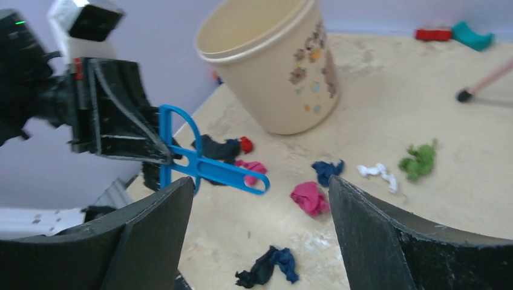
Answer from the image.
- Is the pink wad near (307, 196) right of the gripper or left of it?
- right
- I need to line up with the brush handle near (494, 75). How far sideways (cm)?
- right by 34.2 cm
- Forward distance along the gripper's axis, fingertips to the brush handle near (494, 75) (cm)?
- ~25.3 cm
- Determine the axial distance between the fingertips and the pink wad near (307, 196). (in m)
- ~0.159 m
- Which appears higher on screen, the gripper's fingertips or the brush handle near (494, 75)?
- the brush handle near (494, 75)
